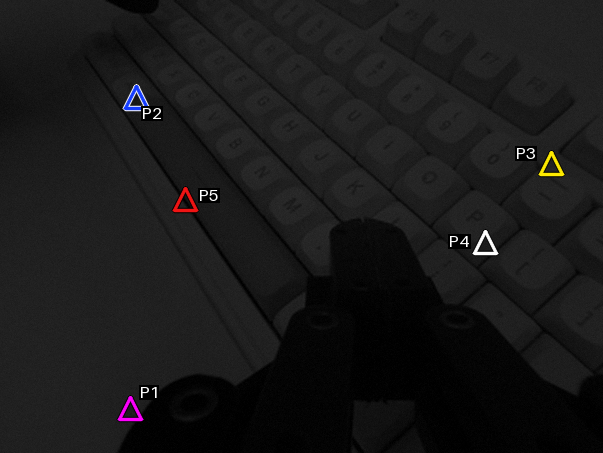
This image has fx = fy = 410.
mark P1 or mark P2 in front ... Mark P1.
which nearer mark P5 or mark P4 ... Mark P4.
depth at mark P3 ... 12.0 centimetres.
